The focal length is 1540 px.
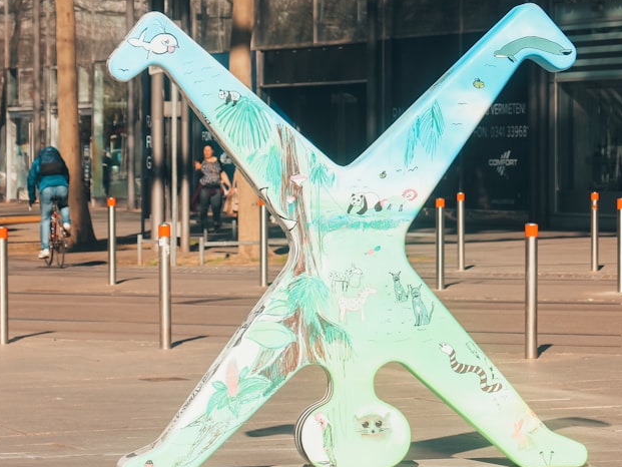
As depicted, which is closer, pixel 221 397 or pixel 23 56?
pixel 221 397

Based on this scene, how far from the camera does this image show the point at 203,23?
131 feet

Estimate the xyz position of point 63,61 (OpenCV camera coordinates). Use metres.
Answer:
(-4.30, -2.99, 26.83)

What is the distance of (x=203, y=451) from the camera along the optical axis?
6614 mm

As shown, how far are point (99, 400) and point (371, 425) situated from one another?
12.4 ft

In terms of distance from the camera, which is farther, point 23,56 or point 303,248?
point 23,56

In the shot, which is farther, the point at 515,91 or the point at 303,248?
the point at 515,91

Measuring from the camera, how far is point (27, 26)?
47.8m

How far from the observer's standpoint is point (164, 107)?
23.4m

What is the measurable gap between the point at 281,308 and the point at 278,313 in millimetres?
28

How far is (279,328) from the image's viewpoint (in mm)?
6763

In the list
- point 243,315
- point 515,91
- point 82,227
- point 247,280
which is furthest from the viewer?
point 515,91

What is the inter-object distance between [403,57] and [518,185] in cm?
459

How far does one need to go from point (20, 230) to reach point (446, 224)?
9203 millimetres

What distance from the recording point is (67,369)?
38.9ft

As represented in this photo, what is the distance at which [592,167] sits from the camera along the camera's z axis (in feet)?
102

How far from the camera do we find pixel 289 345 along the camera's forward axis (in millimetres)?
6763

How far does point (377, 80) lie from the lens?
115 ft

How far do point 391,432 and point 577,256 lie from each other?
17315 mm

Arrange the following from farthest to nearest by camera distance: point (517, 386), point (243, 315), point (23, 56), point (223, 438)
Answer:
point (23, 56), point (243, 315), point (517, 386), point (223, 438)

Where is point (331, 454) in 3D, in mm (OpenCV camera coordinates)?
(88, 971, 6778)

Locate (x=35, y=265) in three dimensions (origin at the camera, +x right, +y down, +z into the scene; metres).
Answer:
(-4.27, 0.49, 23.97)

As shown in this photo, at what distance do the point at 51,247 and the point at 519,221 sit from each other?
39.8ft
